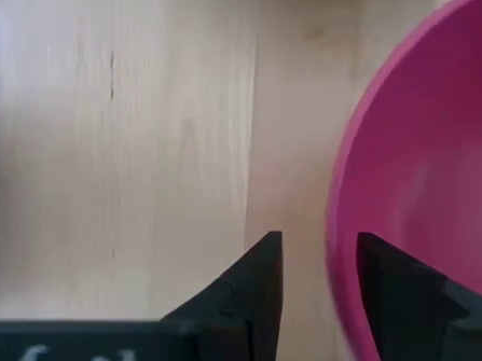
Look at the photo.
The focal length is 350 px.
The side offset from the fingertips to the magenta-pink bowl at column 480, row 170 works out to 73 mm to the right.
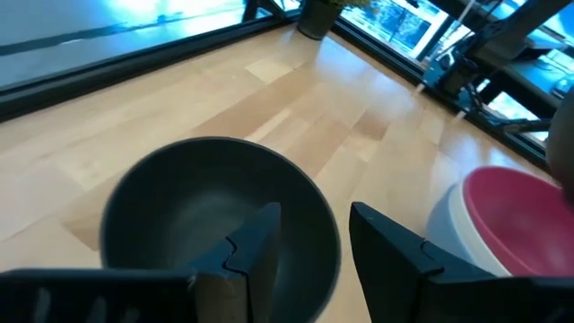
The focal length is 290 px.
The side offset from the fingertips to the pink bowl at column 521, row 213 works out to 258 mm to the right.
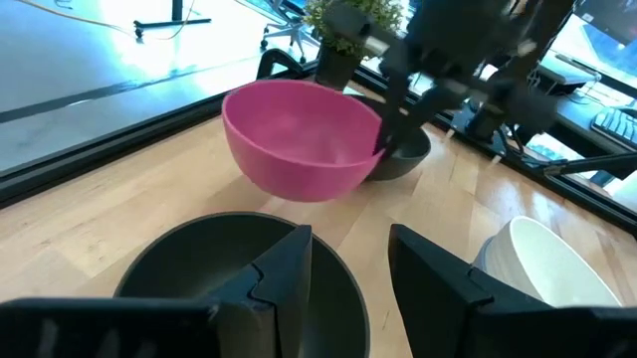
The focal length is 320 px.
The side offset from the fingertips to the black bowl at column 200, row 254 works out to 99 mm to the left.
